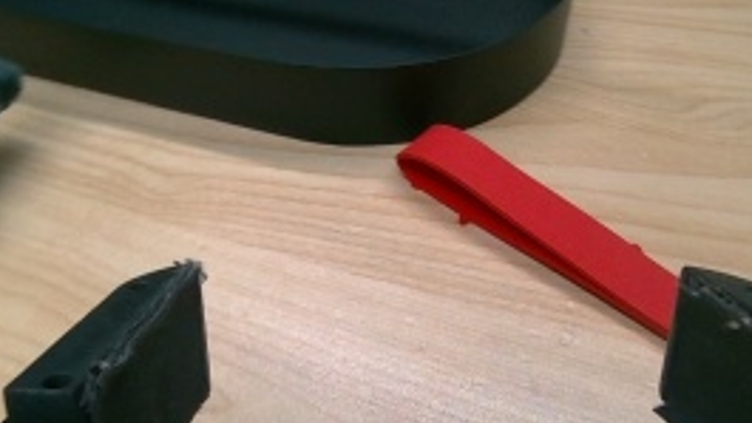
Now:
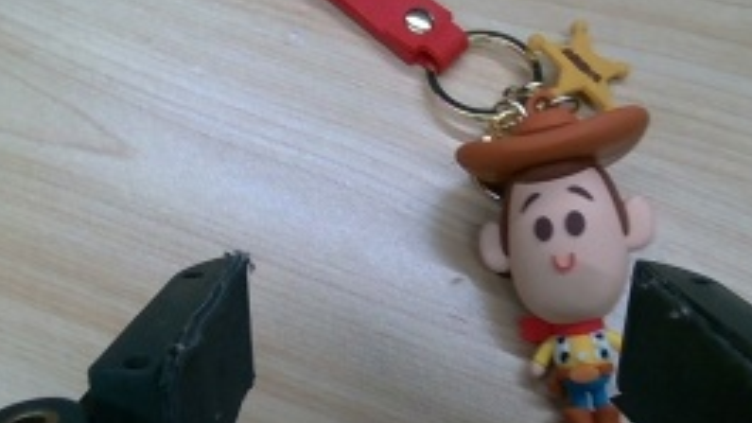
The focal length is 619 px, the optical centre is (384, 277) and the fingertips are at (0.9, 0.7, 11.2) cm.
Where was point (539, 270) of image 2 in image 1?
out of view
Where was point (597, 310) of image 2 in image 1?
out of view
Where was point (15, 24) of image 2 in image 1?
[289, 339]
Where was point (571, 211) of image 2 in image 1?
out of view
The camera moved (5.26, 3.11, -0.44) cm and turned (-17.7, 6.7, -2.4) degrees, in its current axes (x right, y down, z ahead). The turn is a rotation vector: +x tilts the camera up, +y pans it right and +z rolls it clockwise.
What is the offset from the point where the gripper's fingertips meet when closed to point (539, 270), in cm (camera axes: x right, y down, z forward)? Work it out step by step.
Match in image 1: out of view, so can't triangulate
Estimated depth ≈ 12.5 cm
Right of the camera = (x − centre x) × depth ÷ focal length = (539 − 384) × 12.5 ÷ 619 = 3.1 cm
Down from the camera = (y − centre y) × depth ÷ focal length = (270 − 277) × 12.5 ÷ 619 = -0.1 cm
Offset = (right, down, depth) − fingertips = (3.1, -0.1, 12.5) − (0.9, 0.7, 11.2) = (2.2, -0.8, 1.3) cm
Would closing now pinch that exact spot? maybe
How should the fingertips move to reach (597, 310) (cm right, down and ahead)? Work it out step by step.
Match in image 1: out of view, so can't triangulate
Estimated depth ≈ 12.6 cm
Right of the camera = (x − centre x) × depth ÷ focal length = (597 − 384) × 12.6 ÷ 619 = 4.3 cm
Down from the camera = (y − centre y) × depth ÷ focal length = (310 − 277) × 12.6 ÷ 619 = 0.7 cm
Offset = (right, down, depth) − fingertips = (4.3, 0.7, 12.6) − (0.9, 0.7, 11.2) = (3.4, 0.0, 1.4) cm
Would closing now pinch that exact spot? maybe
